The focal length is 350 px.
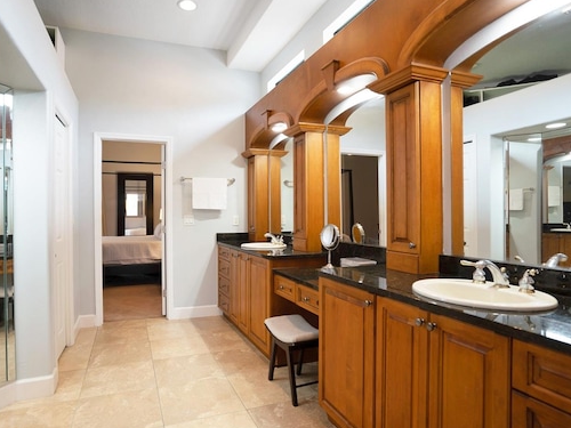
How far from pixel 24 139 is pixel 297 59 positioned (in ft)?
8.55

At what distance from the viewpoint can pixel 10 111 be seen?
2221 millimetres

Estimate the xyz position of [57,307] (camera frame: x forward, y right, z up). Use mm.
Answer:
(2837, -1933, -793)

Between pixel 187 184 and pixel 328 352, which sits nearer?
pixel 328 352

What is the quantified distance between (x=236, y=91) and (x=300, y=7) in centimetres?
154

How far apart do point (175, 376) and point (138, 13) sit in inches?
136

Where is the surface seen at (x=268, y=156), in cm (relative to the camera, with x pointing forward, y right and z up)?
(413, -21, 68)

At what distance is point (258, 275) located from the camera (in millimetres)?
2947

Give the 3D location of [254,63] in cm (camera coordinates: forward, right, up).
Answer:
(427, -40, 186)

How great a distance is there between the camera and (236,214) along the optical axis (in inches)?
172

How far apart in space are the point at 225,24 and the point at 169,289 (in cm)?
306

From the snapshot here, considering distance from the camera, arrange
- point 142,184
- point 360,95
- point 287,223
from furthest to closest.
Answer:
point 142,184 > point 287,223 > point 360,95

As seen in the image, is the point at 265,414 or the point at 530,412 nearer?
the point at 530,412

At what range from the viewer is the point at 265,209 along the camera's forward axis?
4129 millimetres

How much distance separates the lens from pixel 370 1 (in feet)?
8.69

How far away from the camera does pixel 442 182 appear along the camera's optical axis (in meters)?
1.96

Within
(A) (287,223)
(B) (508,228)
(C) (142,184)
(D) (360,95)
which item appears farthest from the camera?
(C) (142,184)

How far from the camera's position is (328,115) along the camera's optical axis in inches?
120

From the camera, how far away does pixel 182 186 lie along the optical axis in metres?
4.12

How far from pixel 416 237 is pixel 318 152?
1.39 m

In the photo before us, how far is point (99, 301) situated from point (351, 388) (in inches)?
124

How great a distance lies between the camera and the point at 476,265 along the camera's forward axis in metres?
1.58

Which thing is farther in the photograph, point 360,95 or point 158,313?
point 158,313
